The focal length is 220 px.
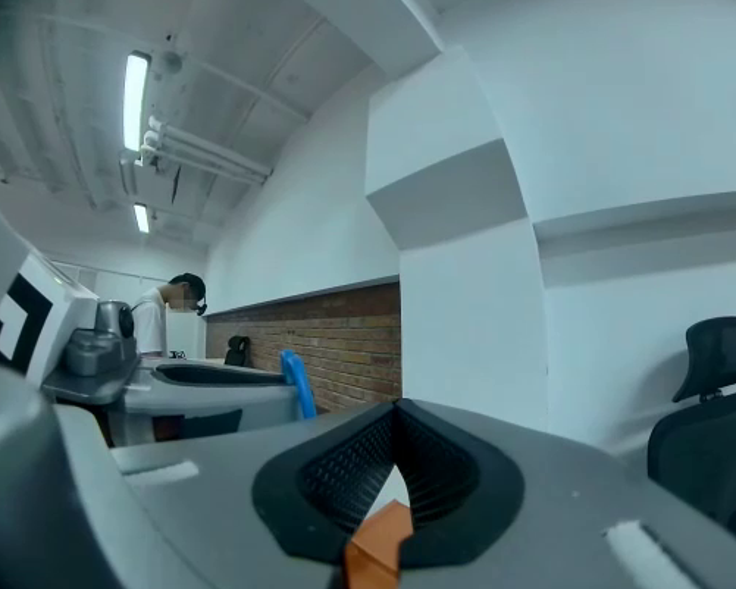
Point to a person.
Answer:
[150,323]

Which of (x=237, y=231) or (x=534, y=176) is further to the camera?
(x=237, y=231)

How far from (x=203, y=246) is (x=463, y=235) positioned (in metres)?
5.57

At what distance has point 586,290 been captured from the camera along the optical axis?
44.2 centimetres

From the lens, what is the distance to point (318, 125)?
150.4 centimetres

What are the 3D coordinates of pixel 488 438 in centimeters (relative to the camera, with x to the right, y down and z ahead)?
(3.8, 4.8, 5.8)

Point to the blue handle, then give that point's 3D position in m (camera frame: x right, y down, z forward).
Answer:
(297, 384), at (-0.044, 0.055, 0.130)

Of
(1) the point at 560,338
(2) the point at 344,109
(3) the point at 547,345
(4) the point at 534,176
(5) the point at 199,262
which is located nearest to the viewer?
(3) the point at 547,345

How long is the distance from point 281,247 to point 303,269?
41.2 cm

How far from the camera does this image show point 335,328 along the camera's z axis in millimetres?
1210

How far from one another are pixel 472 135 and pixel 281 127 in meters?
2.20

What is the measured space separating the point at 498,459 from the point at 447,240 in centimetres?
61.2

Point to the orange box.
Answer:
(376, 563)

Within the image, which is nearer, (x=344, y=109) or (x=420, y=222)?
(x=420, y=222)

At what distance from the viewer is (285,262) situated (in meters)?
1.43

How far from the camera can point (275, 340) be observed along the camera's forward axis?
1.73m

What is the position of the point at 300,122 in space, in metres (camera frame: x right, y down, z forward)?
(-0.669, -1.582, 1.737)

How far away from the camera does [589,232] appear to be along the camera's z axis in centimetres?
43.7

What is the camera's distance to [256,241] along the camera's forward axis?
6.440 feet

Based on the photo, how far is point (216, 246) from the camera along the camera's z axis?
3735 millimetres
